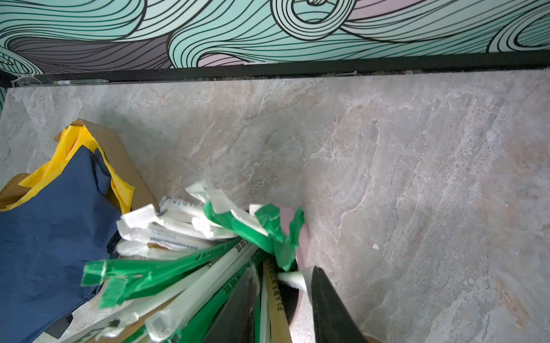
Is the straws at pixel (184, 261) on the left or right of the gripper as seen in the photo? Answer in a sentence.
To reach the straws at pixel (184, 261), the hand has to go left.

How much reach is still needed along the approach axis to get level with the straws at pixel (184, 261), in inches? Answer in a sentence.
Ignoring sideways offset, the straws at pixel (184, 261) are ahead of the fingertips along the approach axis by 1.1 in.

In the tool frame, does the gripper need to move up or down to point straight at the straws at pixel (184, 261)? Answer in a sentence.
To aim directly at the straws at pixel (184, 261), the end effector must shift, in its own frame, down.

